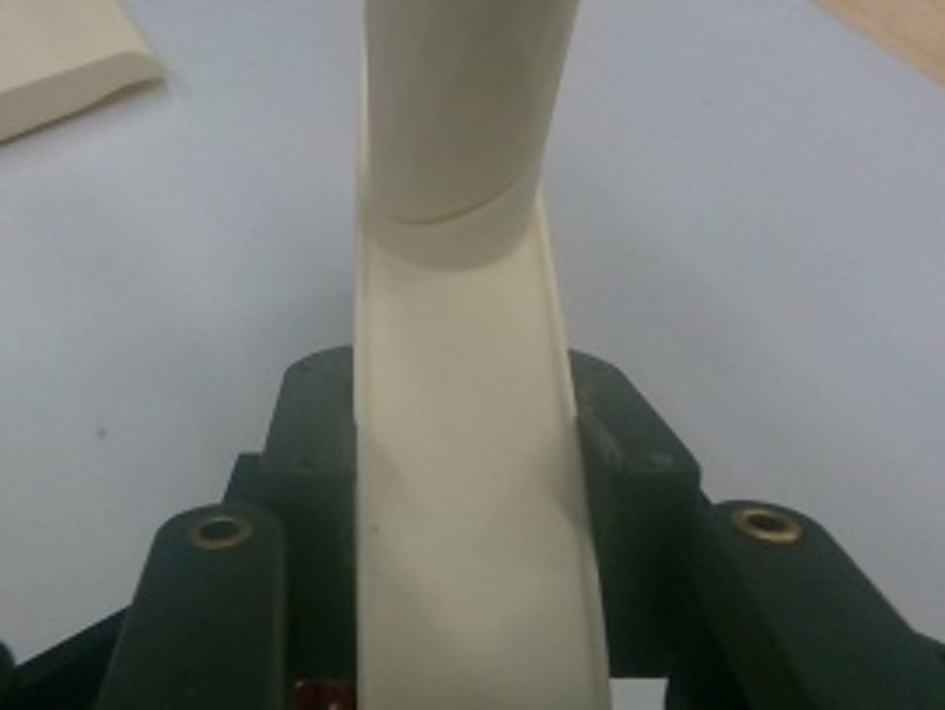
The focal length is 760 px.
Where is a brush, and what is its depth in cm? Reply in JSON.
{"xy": [474, 526], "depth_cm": 8.2}
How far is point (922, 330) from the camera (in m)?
0.205
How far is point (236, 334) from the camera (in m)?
0.206
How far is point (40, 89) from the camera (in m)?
0.236
